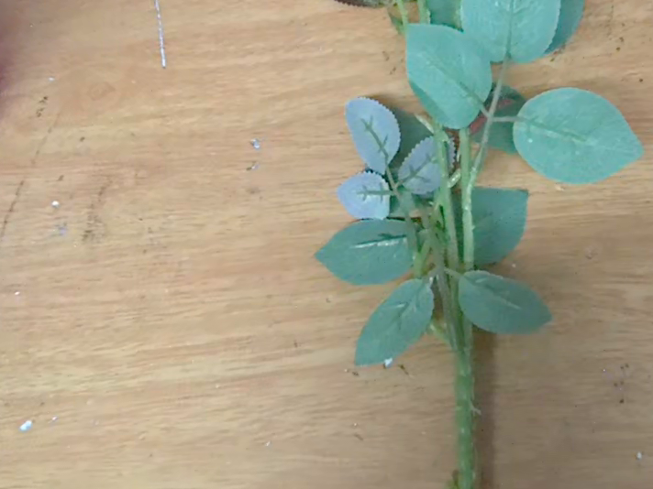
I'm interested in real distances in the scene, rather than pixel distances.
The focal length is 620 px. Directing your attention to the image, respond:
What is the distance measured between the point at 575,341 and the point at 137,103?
0.22 meters

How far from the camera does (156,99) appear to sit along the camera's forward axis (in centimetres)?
29.5

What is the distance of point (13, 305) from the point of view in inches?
10.50

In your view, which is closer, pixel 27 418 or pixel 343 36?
pixel 27 418

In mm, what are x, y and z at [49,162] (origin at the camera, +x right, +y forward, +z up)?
(-127, 295, 37)

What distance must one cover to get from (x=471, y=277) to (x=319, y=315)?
0.06 meters

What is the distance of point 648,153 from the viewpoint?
22.3 centimetres

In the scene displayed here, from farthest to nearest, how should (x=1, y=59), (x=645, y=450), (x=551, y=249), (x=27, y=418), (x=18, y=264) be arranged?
(x=1, y=59) > (x=18, y=264) > (x=27, y=418) > (x=551, y=249) > (x=645, y=450)

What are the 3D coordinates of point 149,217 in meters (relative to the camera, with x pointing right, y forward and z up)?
(-0.073, 0.268, 0.012)

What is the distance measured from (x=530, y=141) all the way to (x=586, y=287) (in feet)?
0.17

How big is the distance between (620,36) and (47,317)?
0.26 m

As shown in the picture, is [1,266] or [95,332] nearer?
[95,332]

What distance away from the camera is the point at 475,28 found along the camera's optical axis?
0.22 m

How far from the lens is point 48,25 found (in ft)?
1.11

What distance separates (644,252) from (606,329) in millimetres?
31

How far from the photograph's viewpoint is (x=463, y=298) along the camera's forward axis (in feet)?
0.67

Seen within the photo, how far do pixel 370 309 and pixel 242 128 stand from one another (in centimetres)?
10.1

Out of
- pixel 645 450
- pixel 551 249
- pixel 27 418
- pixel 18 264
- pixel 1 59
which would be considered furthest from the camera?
pixel 1 59

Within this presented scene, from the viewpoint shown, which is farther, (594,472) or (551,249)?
(551,249)

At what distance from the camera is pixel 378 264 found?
0.23 meters

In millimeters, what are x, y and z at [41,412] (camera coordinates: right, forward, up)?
(-104, 243, -57)

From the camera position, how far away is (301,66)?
0.926ft

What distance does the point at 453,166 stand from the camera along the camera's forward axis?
23.0 centimetres
